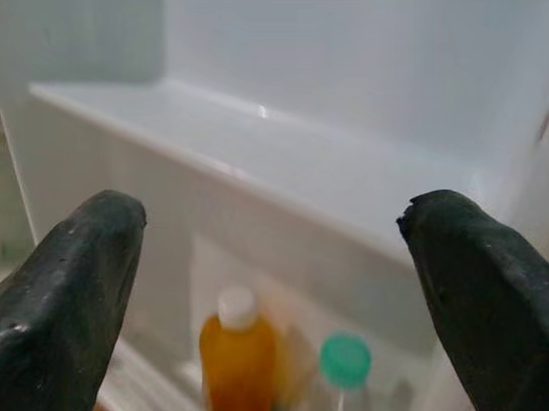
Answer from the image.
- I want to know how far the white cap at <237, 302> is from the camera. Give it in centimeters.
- Its depth is about 30.3 cm.
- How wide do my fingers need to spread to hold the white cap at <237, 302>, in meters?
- Around 0.030 m, I'd say.
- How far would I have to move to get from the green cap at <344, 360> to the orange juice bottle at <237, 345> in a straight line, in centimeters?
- Close to 10.4 cm.
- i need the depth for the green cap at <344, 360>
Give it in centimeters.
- Roughly 23.1 cm from the viewpoint.
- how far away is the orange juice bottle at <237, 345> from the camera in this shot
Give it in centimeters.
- Somewhere near 31.0 cm.
